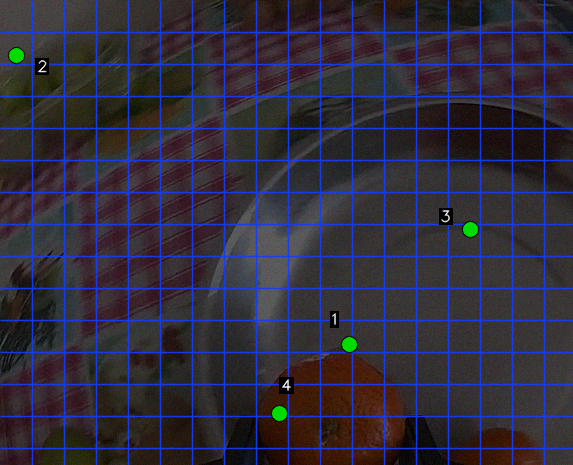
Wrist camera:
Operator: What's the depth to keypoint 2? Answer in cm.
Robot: 38.4 cm
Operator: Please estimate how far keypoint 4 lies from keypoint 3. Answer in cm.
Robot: 14.3 cm
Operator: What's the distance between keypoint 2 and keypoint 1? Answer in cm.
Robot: 46.4 cm
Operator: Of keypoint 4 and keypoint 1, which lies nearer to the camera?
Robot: Keypoint 4
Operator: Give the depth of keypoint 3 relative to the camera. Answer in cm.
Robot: 19.9 cm
